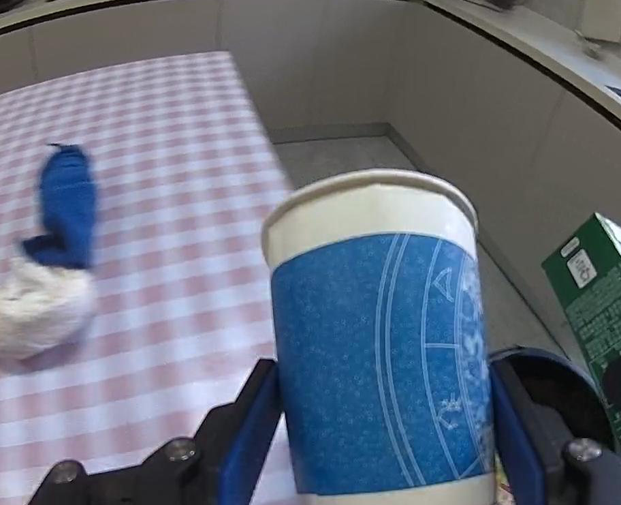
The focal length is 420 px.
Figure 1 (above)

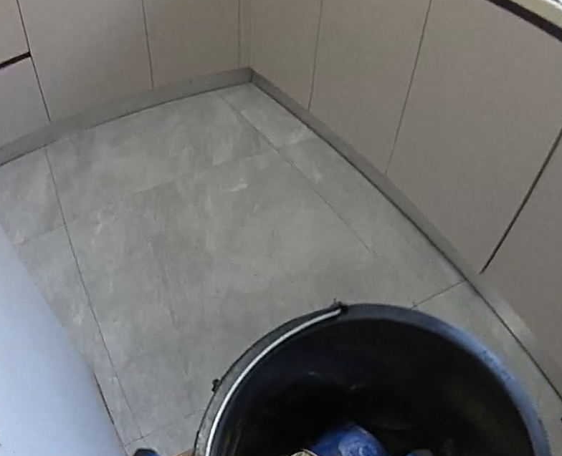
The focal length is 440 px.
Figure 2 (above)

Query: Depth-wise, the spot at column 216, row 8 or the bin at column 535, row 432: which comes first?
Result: The bin at column 535, row 432
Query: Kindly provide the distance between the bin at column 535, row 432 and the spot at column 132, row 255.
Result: ~45.1 inches
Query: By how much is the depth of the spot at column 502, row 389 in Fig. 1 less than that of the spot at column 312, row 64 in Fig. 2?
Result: 55.0 inches
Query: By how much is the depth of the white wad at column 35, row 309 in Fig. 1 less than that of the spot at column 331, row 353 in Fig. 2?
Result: 5.0 inches
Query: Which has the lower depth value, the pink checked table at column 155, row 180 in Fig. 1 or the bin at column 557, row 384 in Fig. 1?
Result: The pink checked table
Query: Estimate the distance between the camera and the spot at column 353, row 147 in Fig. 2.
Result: ~58.6 inches
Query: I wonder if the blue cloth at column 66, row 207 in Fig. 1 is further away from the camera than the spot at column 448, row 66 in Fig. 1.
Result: No
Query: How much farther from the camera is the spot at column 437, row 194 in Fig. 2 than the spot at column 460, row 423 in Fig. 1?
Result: 43.8 inches
